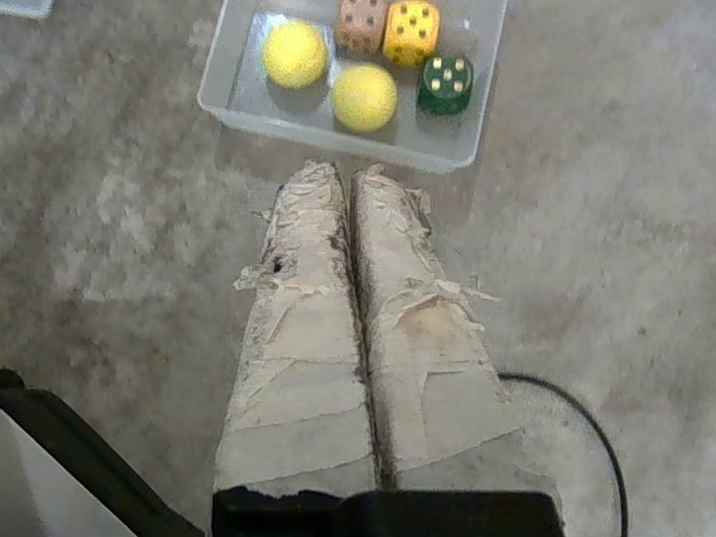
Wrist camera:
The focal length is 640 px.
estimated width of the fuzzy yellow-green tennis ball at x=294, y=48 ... 6cm
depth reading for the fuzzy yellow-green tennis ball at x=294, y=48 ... 62cm
